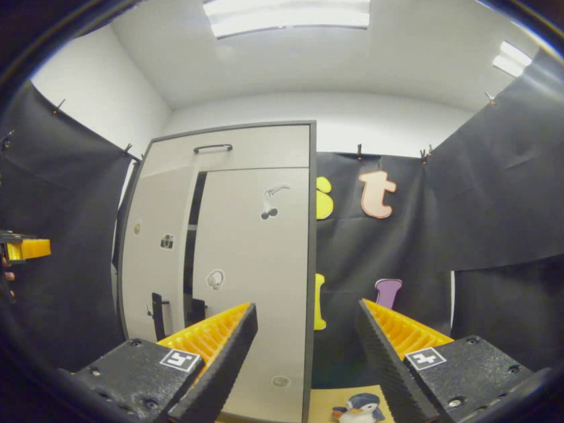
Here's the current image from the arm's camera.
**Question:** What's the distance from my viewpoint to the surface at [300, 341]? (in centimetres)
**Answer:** Roughly 34 cm

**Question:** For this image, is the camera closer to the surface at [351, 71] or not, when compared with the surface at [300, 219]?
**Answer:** No

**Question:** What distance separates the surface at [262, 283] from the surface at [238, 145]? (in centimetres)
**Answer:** Roughly 37 cm

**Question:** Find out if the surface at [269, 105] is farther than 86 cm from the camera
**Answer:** Yes

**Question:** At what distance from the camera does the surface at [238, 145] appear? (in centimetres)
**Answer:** Roughly 51 cm

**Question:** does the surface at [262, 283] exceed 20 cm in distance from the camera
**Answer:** Yes

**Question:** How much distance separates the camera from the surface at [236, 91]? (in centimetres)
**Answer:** Roughly 185 cm

